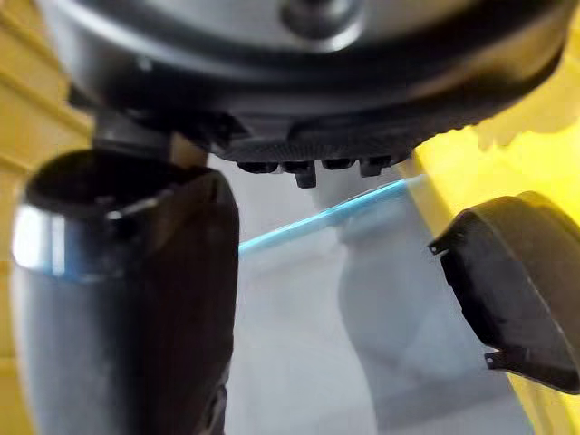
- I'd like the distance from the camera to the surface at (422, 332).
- 17.2 cm
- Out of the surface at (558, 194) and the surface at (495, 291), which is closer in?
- The surface at (558, 194)
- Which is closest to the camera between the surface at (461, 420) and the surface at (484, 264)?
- The surface at (484, 264)
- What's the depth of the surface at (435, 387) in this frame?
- 16.3 cm
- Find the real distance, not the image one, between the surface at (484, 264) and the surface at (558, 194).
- 3.7 cm
